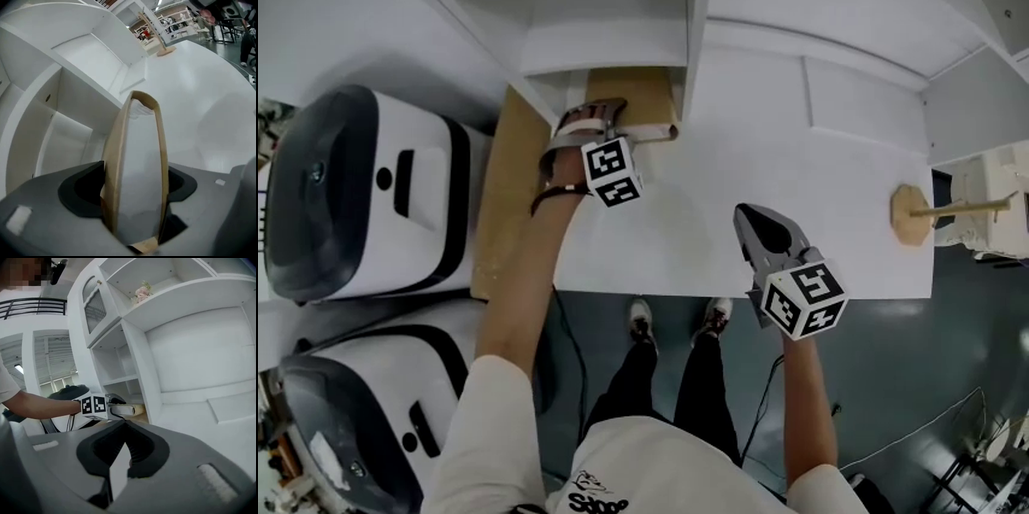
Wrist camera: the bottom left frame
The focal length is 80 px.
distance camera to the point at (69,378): 5.121 m
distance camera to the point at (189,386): 0.373 m
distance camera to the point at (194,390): 0.356 m
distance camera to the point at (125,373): 0.616 m
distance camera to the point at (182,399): 0.412 m
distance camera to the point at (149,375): 0.355 m
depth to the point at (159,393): 0.464 m
